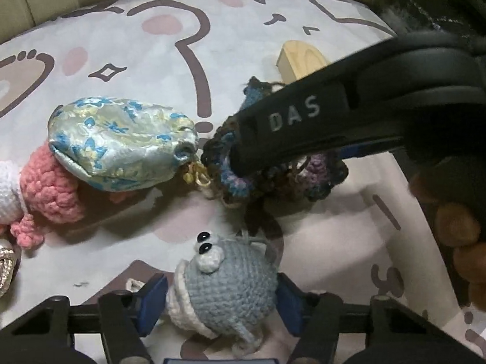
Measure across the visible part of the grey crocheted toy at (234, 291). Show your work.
True span ~ 5.0 cm
Opposite edges: (176, 270), (274, 306)
Span in the image = sqrt((274 - 176)**2 + (306 - 270)**2) = 104 px
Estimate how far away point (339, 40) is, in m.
0.30
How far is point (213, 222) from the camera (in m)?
0.19
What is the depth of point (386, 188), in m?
0.22
